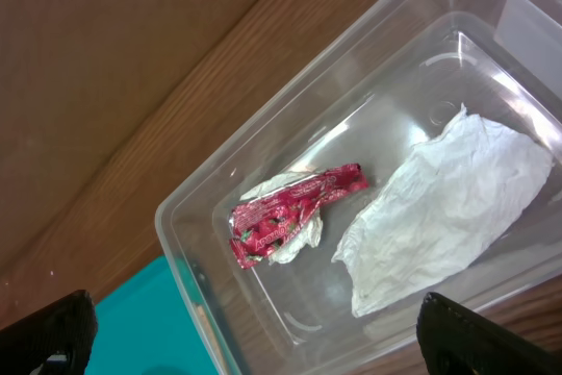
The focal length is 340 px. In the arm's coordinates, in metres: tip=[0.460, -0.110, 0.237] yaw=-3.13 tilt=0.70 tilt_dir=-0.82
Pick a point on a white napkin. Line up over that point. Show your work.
White napkin: pixel (469, 178)
Where the gripper would land: (385, 243)
Offset right in the image: about 0.064 m
Offset up in the image: about 0.053 m
Image right, in the arm's axes = (cos(yaw), sin(yaw)) = (cos(-3.13), sin(-3.13)) = (-1.000, -0.012)
Image up, in the arm's axes = (-sin(yaw), cos(yaw)) = (0.012, -1.000)
Move = offset right * image right + offset up * image up = 0.064 * (-1.000, -0.012) + 0.053 * (0.012, -1.000) = (-0.063, -0.054) m
New position = tip + move = (0.460, -0.110) + (-0.063, -0.054) = (0.397, -0.164) m
Length of the move = sqrt((-0.063)^2 + (-0.054)^2) = 0.083 m
Lined up to begin with (within 0.02 m)? 0.083 >= 0.02, so no
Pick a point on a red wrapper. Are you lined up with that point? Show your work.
Red wrapper: pixel (269, 220)
Where the gripper would land: (385, 243)
Offset right in the image: about -0.098 m
Offset up in the image: about 0.019 m
Image right, in the arm's axes = (cos(yaw), sin(yaw)) = (cos(-3.13), sin(-3.13)) = (-1.000, -0.012)
Image up, in the arm's axes = (-sin(yaw), cos(yaw)) = (0.012, -1.000)
Move = offset right * image right + offset up * image up = -0.098 * (-1.000, -0.012) + 0.019 * (0.012, -1.000) = (0.098, -0.018) m
New position = tip + move = (0.460, -0.110) + (0.098, -0.018) = (0.558, -0.128) m
Length of the move = sqrt(0.098^2 + (-0.018)^2) = 0.100 m
Lined up (within 0.02 m)? 0.100 >= 0.02, so no
